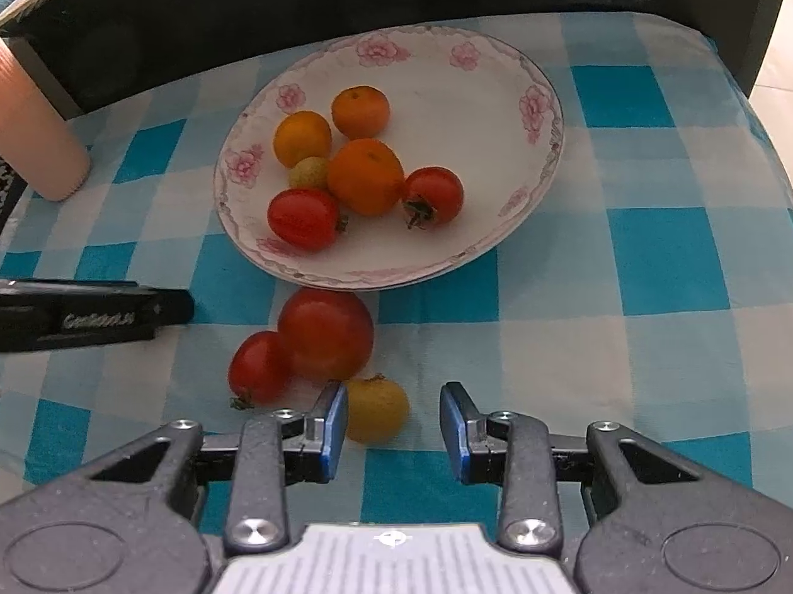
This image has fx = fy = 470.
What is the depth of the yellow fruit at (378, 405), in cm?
19.5
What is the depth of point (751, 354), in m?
0.164
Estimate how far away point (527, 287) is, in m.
0.207
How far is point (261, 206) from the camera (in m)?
0.243
